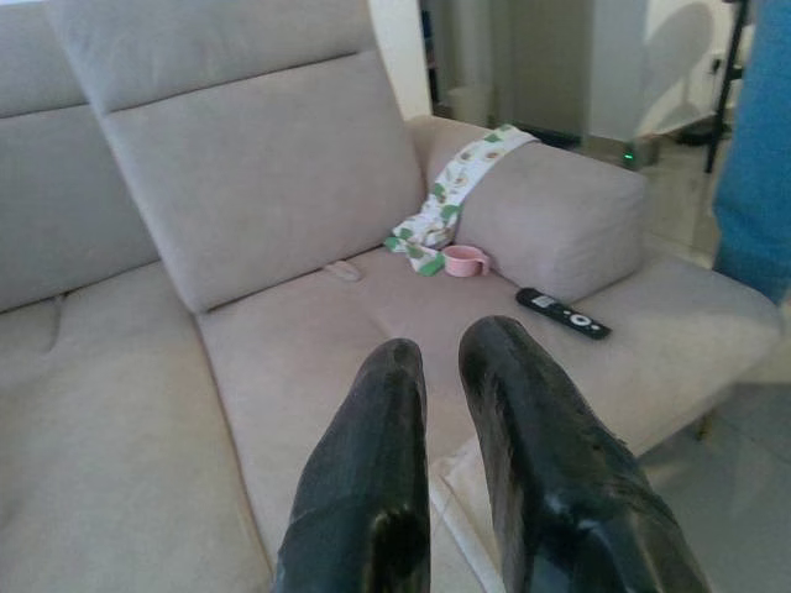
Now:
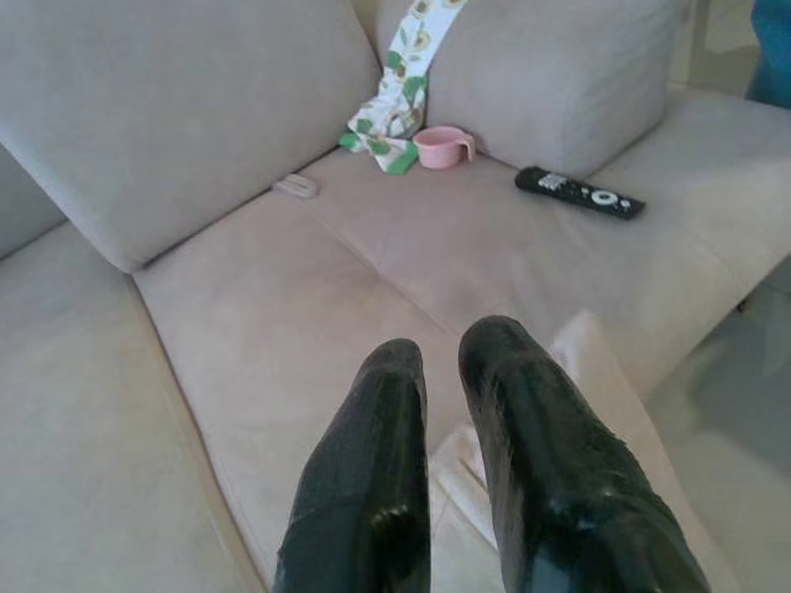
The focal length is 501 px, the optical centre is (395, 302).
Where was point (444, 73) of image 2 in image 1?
[474, 207]
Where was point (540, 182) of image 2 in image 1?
[534, 300]
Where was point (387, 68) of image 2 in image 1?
[431, 195]
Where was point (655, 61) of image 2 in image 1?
[631, 227]
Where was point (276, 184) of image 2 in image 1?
[326, 266]
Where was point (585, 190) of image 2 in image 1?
[567, 312]
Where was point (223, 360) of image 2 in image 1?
[263, 392]
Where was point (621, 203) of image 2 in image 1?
[591, 326]
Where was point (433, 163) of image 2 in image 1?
[455, 272]
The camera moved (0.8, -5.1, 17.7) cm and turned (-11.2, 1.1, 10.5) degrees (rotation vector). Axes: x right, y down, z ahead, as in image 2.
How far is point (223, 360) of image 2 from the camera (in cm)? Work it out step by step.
Match in image 1: (263, 392)
Lens distortion: small
Without the rotation = (263, 392) rotated by (11.2, -1.1, -10.5) degrees = (265, 317)
Parallax in y = 317 - 360 = -43 px
Pixels from centre = 317 - 302 = 15 px
Depth = (focal length * move down - pixels from centre * move ahead) / parallax = (501 * (-5.1) - 15 * 17.7) / (-43) = (-2555.1 - 265.5) / (-43) = -2820.6 / (-43) = 65.6 cm
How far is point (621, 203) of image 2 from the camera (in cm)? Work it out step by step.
Match in image 1: (591, 326)
Lens distortion: small
Without the rotation = (591, 326) rotated by (11.2, -1.1, -10.5) degrees = (575, 192)
Parallax in x = 575 - 621 = -46 px
Pixels from centre = 575 - 395 = 180 px
Depth = (focal length * move right - pixels from centre * move ahead) / parallax = (501 * 0.8 - 180 * 17.7) / (-46) = (400.8 - 3186) / (-46) = -2785.2 / (-46) = 60.5 cm
